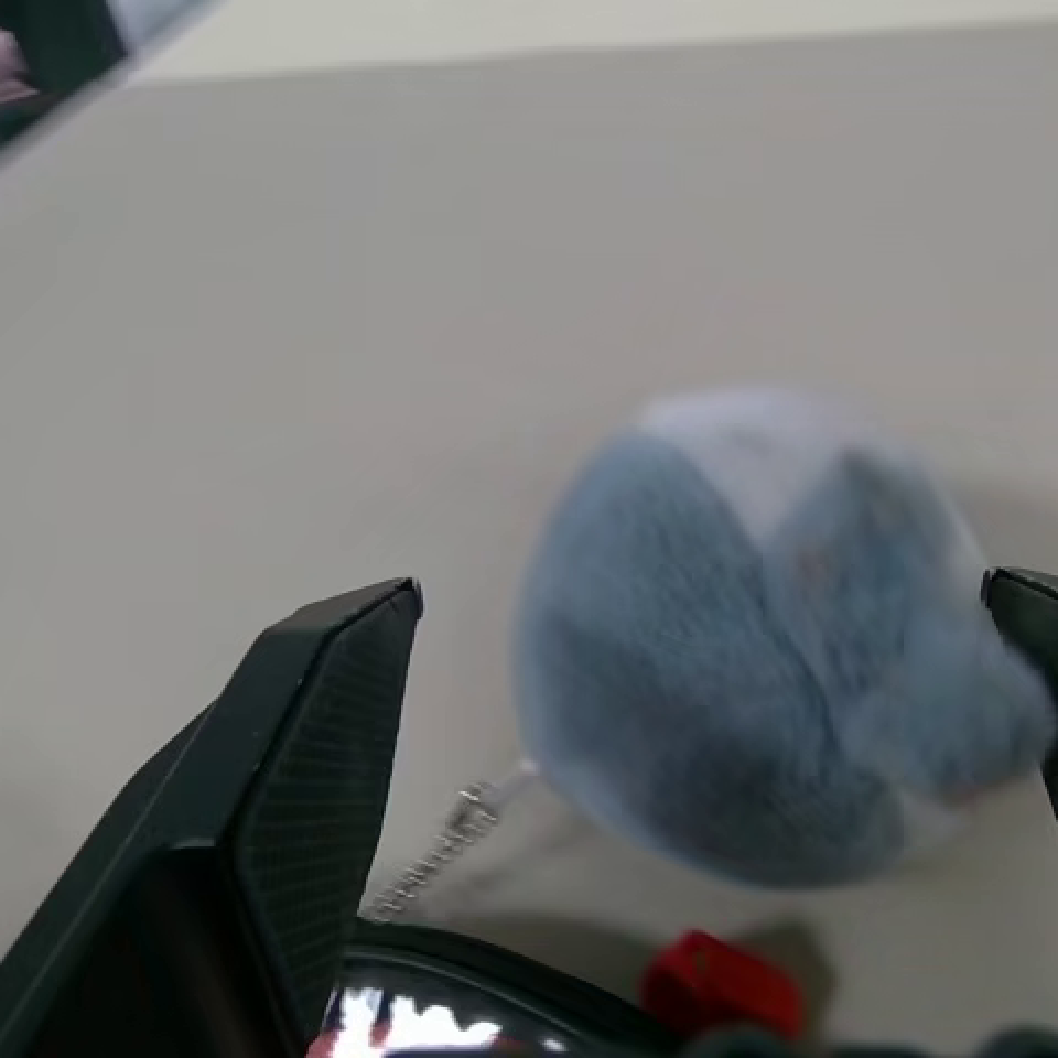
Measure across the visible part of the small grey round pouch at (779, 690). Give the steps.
Physical size ≈ 6.0 cm
Edge pixels: (607, 445), (898, 860)
Size in pixels = √((898 − 607)² + (860 − 445)²) = 507 px
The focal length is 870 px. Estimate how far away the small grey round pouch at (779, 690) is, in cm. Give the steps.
Depth = focal length × physical size / size in pixels = 870 × 6.0 / 507 = 10.3 cm
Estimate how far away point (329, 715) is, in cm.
7.5
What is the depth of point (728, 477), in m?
0.100
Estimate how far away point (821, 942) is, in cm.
12.9
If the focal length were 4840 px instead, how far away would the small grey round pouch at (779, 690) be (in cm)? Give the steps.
Depth = focal length × physical size / size in pixels = 4840 × 6.0 / 507 = 57.3 cm
